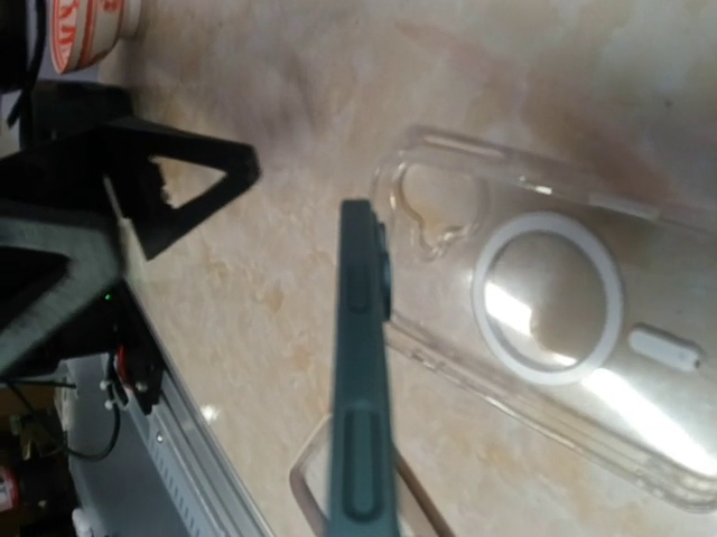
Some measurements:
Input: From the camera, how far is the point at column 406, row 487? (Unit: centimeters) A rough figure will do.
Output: 24
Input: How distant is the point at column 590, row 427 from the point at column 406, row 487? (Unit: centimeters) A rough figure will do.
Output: 10
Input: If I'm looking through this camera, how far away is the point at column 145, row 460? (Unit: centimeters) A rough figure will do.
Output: 52
